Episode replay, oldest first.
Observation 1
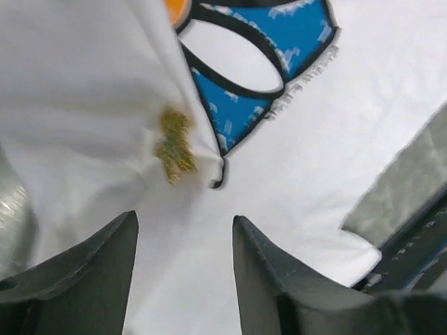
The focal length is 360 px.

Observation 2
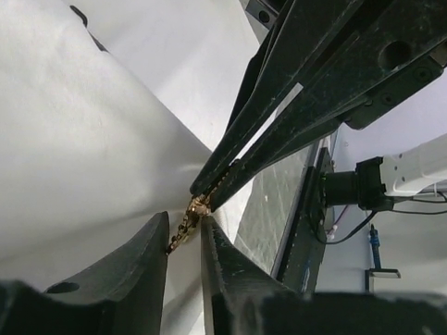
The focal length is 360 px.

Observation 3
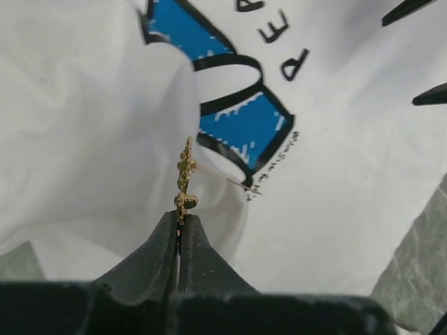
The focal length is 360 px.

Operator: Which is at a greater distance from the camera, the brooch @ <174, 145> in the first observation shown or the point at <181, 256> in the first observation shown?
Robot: the point at <181, 256> in the first observation shown
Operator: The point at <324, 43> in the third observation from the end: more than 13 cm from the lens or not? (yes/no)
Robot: yes
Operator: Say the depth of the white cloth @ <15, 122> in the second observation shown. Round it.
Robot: 16 cm
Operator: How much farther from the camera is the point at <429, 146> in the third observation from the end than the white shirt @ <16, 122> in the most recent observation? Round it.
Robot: 20 cm
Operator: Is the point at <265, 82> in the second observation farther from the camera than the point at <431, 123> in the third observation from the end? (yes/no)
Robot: no
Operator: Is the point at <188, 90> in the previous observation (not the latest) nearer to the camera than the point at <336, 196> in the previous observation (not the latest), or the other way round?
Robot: the point at <188, 90> in the previous observation (not the latest)
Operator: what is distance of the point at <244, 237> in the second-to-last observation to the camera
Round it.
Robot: 43 cm
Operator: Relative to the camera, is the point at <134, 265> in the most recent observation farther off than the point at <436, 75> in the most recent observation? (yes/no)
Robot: no
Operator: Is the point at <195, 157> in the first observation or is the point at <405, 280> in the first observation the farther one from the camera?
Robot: the point at <405, 280> in the first observation
